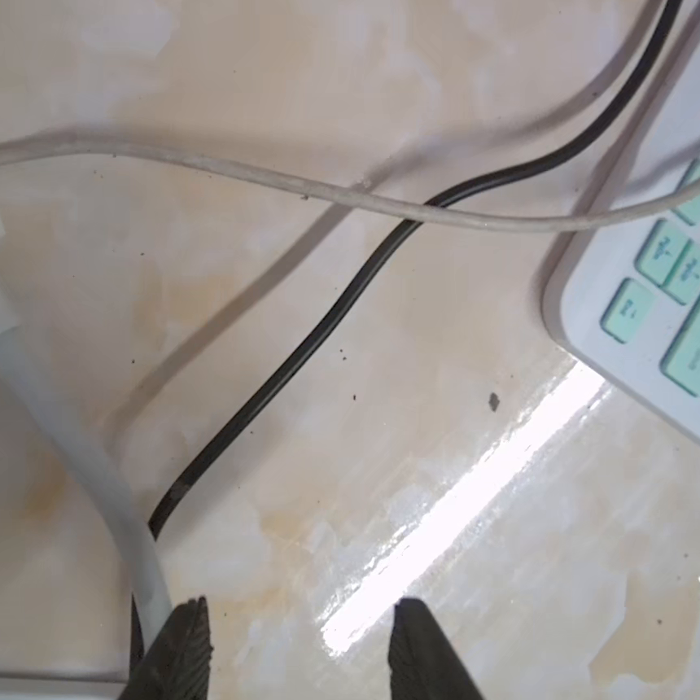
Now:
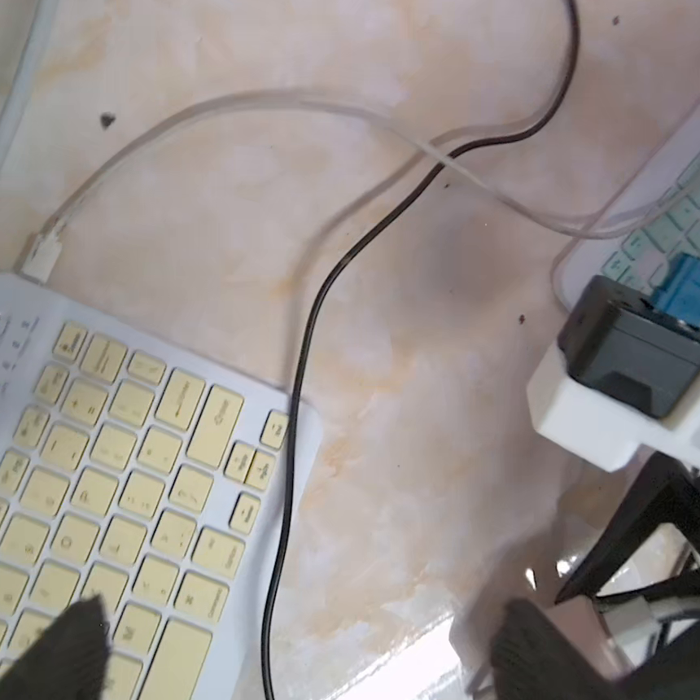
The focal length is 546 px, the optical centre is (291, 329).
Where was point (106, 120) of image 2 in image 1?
out of view
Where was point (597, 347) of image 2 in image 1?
moved
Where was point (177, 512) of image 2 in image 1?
out of view
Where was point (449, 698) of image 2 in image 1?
out of view
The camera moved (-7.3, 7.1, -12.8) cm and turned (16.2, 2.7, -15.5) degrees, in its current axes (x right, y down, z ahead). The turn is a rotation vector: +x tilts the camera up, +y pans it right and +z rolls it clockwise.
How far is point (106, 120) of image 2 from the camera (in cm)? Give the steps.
Match in image 1: out of view, so can't triangulate
Depth by eye ≈ 23.5 cm
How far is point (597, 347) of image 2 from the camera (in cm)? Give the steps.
Match in image 1: it moved, so can't triangulate
Depth by eye ≈ 15.7 cm
